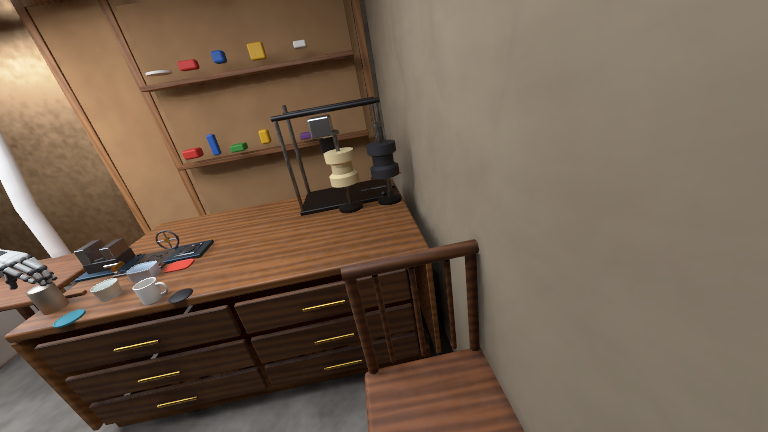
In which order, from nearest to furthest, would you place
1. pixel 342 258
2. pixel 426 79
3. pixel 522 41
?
pixel 522 41 < pixel 426 79 < pixel 342 258

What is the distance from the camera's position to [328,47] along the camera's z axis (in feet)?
8.322

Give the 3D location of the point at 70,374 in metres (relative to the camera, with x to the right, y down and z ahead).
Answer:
(-1.547, 0.782, 1.421)

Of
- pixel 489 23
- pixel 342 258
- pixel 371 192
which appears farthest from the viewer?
pixel 371 192

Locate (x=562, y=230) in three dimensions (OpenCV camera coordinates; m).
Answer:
(0.304, 0.025, 0.491)

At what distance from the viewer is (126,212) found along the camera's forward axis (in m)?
2.984

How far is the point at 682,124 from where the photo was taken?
0.922 feet

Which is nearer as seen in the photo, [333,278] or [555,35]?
[555,35]

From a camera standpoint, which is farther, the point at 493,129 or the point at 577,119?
the point at 493,129

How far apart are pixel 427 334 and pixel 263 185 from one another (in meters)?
2.160

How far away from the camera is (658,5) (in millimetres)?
281

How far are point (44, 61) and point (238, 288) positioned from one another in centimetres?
296.1

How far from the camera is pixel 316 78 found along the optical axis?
2.621 metres

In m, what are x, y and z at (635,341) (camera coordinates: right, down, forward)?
(0.338, 0.169, 0.387)

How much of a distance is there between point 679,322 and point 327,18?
9.527ft

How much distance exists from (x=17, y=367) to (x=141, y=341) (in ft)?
6.463

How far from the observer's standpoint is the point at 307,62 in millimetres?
2407

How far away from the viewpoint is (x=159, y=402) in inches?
56.48

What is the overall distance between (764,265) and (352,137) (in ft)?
8.664

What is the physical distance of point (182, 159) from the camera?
280.1cm

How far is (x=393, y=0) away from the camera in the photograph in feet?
4.598

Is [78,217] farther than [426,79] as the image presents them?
Yes

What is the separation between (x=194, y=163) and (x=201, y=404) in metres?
1.970
